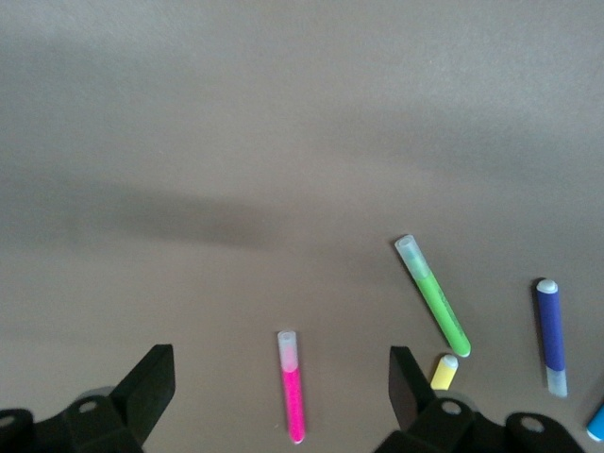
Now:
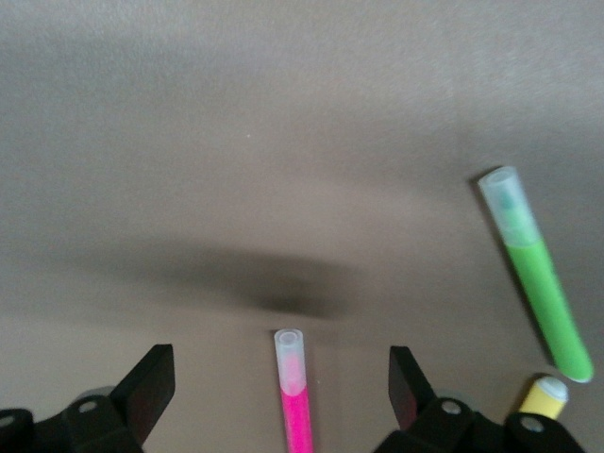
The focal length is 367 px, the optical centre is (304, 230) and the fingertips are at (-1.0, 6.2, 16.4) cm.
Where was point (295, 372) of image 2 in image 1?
[290, 357]
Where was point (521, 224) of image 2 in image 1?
[419, 266]
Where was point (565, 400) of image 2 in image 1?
[456, 368]
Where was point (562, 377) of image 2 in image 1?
[454, 354]
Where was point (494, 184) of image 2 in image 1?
[403, 246]
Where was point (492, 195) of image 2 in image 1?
[402, 252]
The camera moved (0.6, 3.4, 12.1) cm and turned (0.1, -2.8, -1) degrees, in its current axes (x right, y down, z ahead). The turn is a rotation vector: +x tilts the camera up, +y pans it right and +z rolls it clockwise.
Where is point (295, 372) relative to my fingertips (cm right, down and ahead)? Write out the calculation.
In image 1: (290, 357)
Lens distortion: small
Without the rotation = (290, 357) rotated by (-0.1, 2.8, 1) degrees = (306, 358)
Shift in y = 358 - 372 = -14 px
Pixels from centre = 358 - 230 = 128 px
Depth = (focal length · move down - pixels from centre · move ahead) / shift = (367 · 3.4 - 128 · 12.1) / (-14) = (1247.8 - 1548.8) / (-14) = -301 / (-14) = 21.5 cm
Right of the camera = (x - centre x) · depth / focal length = (295 - 304) · 21.5 / 367 = -0.5 cm
Down from the camera = (y - centre y) · depth / focal length = (372 - 230) · 21.5 / 367 = 8.3 cm
Offset = (right, down, depth) - fingertips = (-0.5, 8.3, 21.5) - (-1.0, 6.2, 16.4) = (0.5, 2.1, 5.1) cm
If I closed now, would that point be between the fingertips? no
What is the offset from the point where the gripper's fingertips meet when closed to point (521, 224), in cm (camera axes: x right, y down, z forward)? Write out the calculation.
In image 1: (419, 266)
Lens distortion: small
Without the rotation = (419, 266) rotated by (-0.1, 2.8, 1) degrees = (438, 269)
Shift in x = 438 - 521 = -83 px
Pixels from centre = 438 - 304 = 134 px
Depth = (focal length · move right - pixels from centre · move ahead) / shift = (367 · 0.6 - 134 · 12.1) / (-83) = (220.2 - 1621.4) / (-83) = -1401.2 / (-83) = 16.9 cm
Right of the camera = (x - centre x) · depth / focal length = (521 - 304) · 16.9 / 367 = 10.0 cm
Down from the camera = (y - centre y) · depth / focal length = (224 - 230) · 16.9 / 367 = -0.3 cm
Offset = (right, down, depth) - fingertips = (10.0, -0.3, 16.9) - (-1.0, 6.2, 16.4) = (11.0, -6.5, 0.5) cm
If I closed now, would that point be between the fingertips? no
